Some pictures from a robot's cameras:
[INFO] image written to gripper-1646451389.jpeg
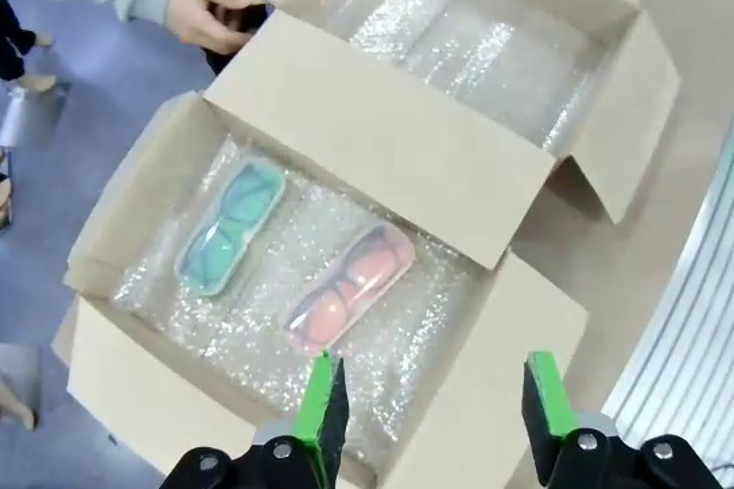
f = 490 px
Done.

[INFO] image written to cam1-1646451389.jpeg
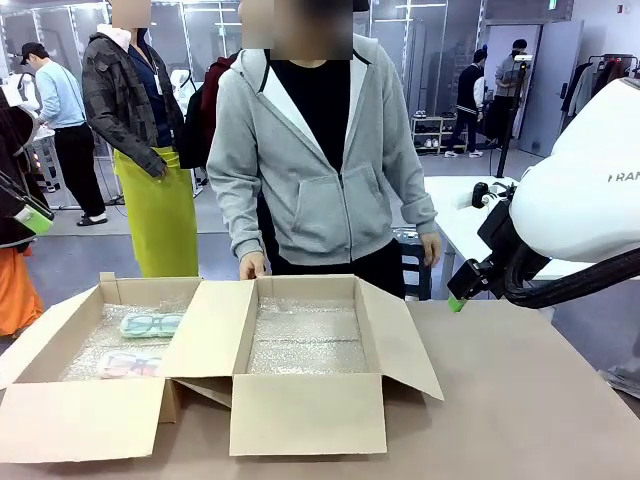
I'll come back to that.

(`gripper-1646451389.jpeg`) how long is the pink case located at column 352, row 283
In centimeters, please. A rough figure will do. About 16 centimeters
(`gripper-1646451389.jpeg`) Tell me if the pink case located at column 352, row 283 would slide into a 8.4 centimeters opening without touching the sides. Yes
